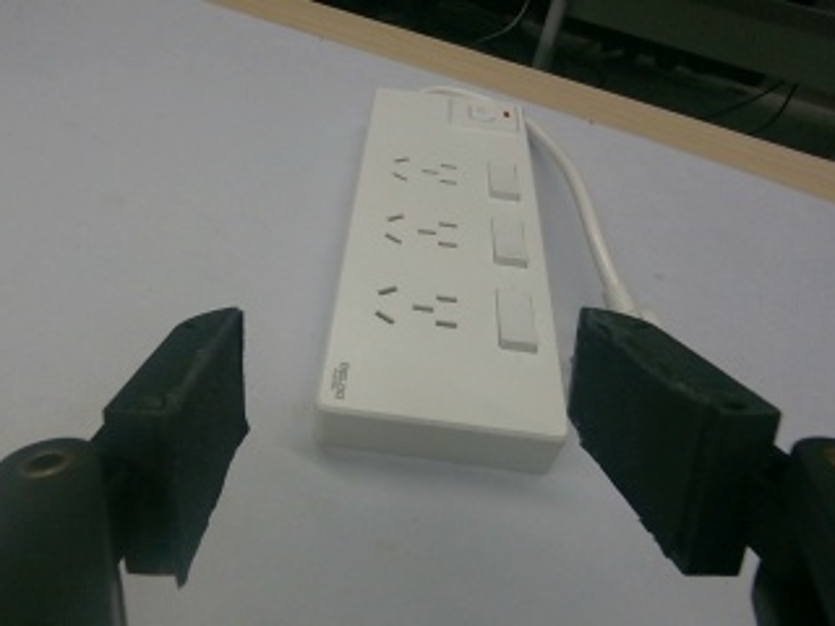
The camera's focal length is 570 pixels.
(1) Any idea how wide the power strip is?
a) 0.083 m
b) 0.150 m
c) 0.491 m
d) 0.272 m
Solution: a
